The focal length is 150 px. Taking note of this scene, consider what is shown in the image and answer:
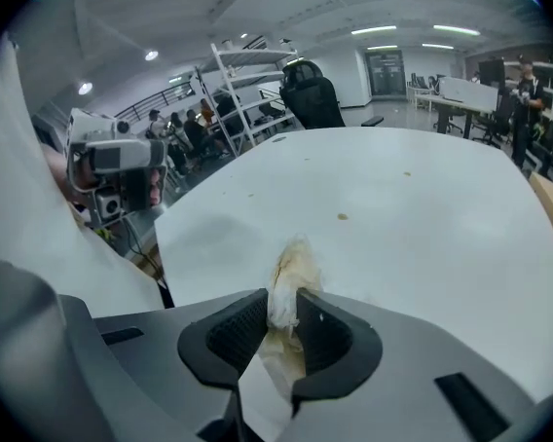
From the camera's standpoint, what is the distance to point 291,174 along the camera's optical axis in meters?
0.28

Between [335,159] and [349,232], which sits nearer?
[349,232]

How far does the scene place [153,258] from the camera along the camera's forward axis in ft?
5.02

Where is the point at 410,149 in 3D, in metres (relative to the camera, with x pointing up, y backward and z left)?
(0.142, -0.211, -0.266)

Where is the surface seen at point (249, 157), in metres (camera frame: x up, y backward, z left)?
(0.215, -0.468, 0.091)

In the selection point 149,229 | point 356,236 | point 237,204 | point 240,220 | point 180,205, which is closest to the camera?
point 356,236

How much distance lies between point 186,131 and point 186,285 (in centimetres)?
375.2

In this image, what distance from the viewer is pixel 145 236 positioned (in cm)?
169.3

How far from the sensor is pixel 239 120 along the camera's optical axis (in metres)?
2.10

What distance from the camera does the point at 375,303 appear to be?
0.295ft

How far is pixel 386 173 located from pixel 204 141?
362.0 centimetres

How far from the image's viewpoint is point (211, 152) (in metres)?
3.02

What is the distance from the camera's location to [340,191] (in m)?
0.19

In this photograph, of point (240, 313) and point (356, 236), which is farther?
point (356, 236)

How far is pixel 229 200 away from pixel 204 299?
0.19 m

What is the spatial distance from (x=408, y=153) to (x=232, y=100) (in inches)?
102.32

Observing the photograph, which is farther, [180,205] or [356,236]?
[180,205]

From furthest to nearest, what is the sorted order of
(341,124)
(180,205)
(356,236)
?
(341,124) → (180,205) → (356,236)

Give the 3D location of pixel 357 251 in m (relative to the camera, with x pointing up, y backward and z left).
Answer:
(-0.029, -0.125, -0.076)

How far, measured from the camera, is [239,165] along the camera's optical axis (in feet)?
1.42

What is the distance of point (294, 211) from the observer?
19.6cm

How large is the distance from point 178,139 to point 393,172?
12.709 ft

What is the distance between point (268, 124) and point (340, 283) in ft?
8.60
